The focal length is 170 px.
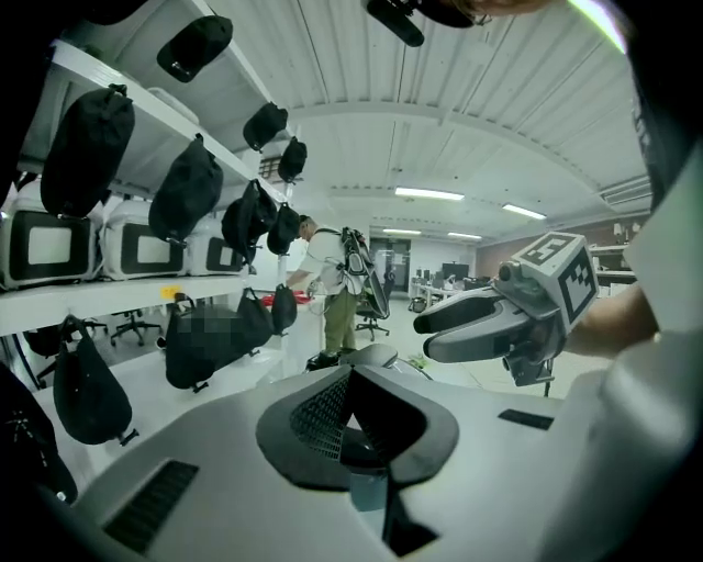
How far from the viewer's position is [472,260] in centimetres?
477.0

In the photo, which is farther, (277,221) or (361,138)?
(361,138)

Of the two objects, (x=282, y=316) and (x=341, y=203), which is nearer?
(x=282, y=316)

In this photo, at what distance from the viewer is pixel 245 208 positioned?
1.544 feet

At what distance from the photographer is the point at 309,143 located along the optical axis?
1945mm

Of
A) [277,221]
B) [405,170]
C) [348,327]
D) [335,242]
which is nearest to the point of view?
[277,221]

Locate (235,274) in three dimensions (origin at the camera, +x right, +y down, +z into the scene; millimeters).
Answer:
(-578, -43, 753)

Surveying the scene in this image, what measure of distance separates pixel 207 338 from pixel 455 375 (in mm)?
2219

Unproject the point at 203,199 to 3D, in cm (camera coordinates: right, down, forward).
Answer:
(-33.1, -19.2, 28.3)

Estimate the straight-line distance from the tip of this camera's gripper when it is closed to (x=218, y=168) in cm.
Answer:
51.4

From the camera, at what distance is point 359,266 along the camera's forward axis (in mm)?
1377

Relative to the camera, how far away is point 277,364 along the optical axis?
2.672 ft

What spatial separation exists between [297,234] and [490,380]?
7.782 feet

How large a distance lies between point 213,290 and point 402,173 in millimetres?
3290

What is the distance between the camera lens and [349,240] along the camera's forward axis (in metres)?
1.347

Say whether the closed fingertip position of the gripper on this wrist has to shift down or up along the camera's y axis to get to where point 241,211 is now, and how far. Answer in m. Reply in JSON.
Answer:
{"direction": "up", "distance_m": 0.288}

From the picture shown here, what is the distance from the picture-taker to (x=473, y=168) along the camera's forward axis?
6.666ft

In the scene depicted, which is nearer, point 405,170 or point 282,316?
point 282,316

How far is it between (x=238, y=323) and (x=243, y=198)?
1.435ft

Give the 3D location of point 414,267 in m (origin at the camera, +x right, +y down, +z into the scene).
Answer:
(2.042, -0.504, 4.993)

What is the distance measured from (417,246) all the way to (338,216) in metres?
2.601

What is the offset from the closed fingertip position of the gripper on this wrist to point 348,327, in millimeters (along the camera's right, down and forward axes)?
(-13, 390, 1518)

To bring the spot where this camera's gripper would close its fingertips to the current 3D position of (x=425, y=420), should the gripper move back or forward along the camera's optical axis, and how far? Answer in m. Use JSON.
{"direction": "back", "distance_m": 0.065}

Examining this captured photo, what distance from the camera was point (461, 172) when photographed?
223.5 cm

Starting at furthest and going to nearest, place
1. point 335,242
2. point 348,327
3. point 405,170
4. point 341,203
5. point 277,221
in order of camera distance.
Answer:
point 341,203 → point 405,170 → point 348,327 → point 335,242 → point 277,221

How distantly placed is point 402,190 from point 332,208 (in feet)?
7.938

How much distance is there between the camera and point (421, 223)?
4.695 meters
